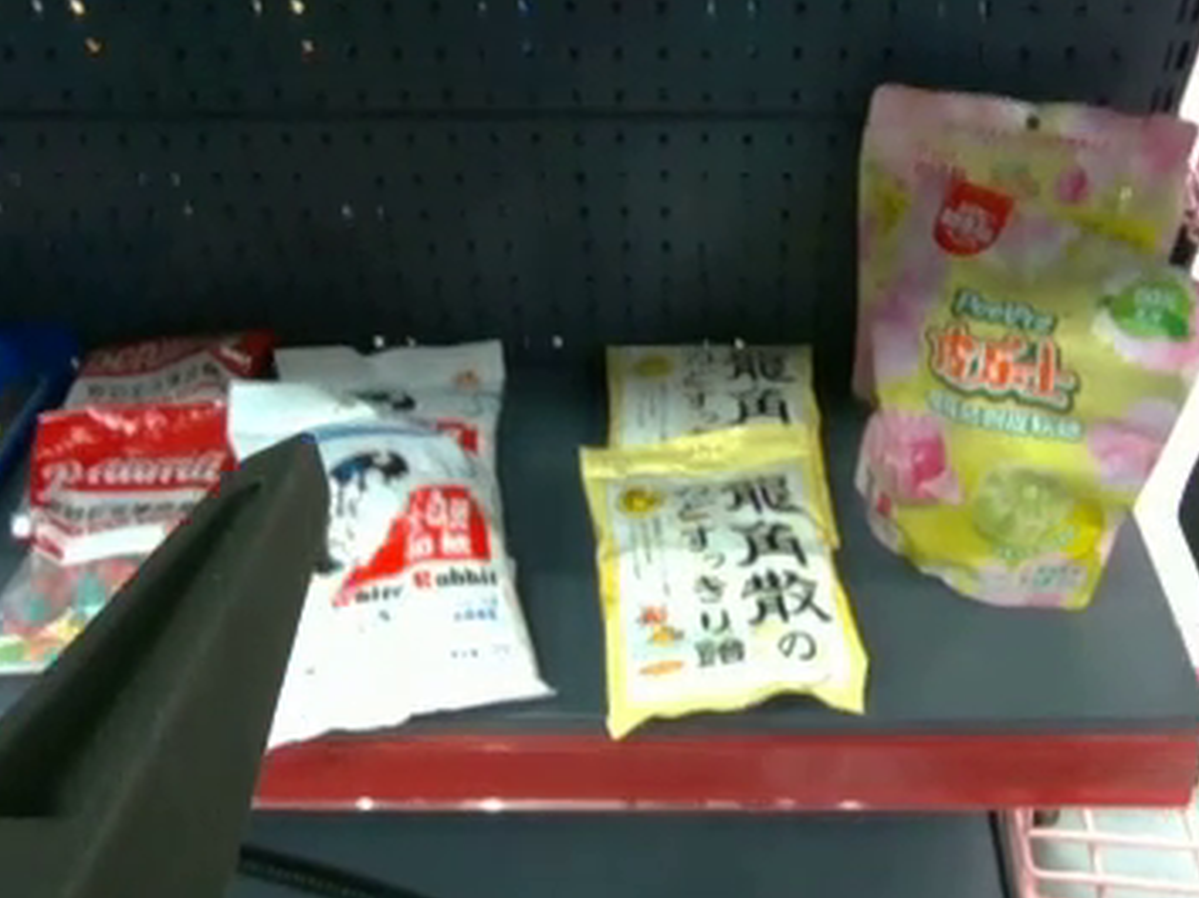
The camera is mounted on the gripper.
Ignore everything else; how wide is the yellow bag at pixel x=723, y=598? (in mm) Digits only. 118
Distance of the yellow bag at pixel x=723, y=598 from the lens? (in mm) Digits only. 563
